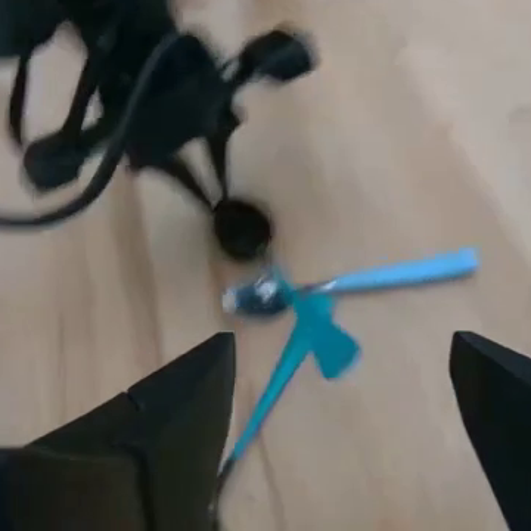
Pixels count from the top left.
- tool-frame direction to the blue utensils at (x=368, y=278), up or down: down
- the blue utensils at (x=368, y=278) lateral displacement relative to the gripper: 3.5 cm to the right
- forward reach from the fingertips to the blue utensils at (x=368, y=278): 18.5 cm
